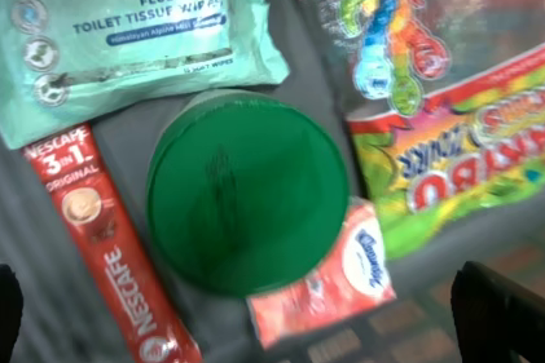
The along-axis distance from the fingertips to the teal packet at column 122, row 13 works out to 4.1 in.
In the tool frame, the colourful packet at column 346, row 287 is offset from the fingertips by 2.0 in right, 3.2 in down and 3.1 in forward.
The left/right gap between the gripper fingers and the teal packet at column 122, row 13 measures 1.8 in left.
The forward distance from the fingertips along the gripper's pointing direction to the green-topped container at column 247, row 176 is 1.6 in.
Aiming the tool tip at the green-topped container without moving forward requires 0.1 in right and 0.2 in up.
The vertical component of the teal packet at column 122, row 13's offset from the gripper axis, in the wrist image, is 1.7 in up.
